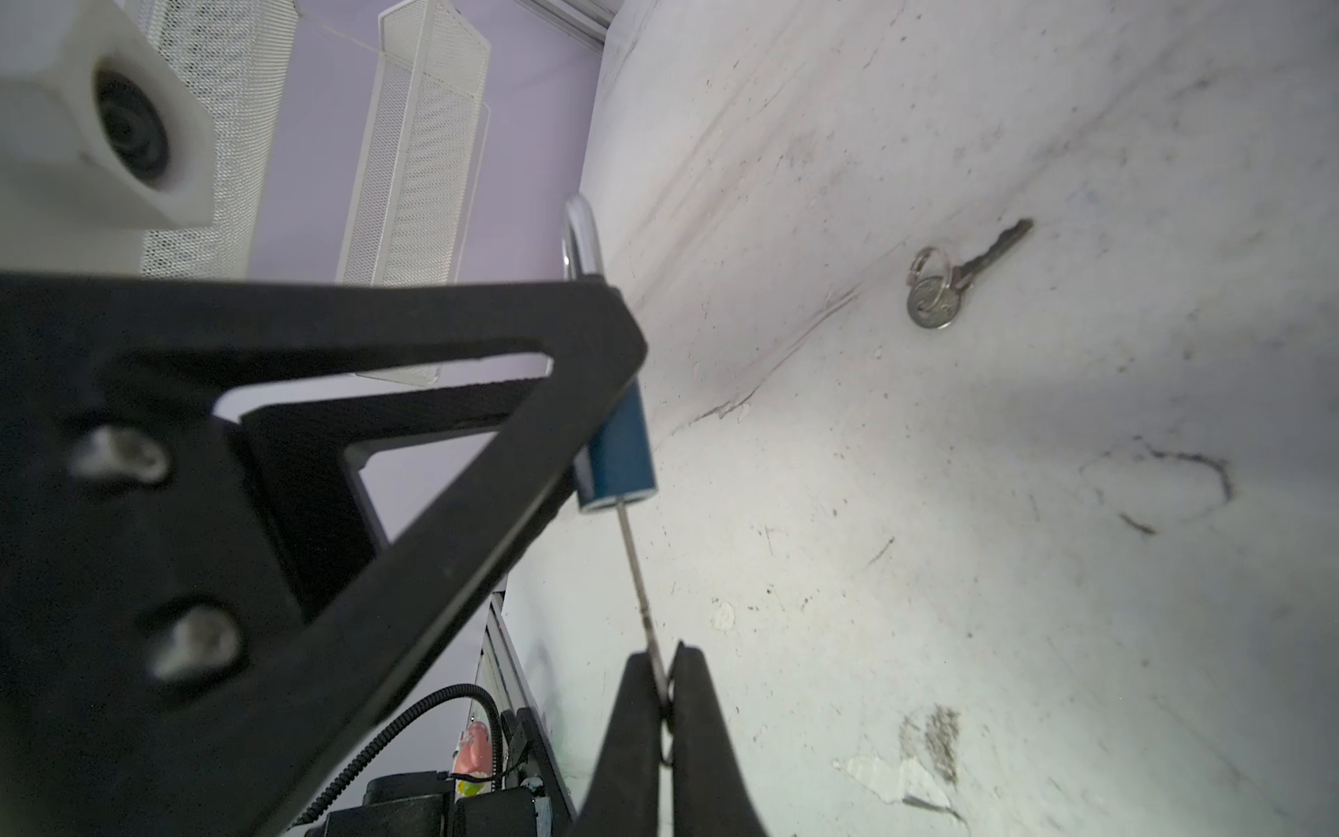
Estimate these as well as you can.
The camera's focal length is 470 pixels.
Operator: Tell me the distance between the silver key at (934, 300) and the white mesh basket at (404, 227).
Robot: 42.2 cm.
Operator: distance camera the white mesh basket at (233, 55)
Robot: 39.2 cm.
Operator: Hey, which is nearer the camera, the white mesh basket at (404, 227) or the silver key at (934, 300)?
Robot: The silver key.
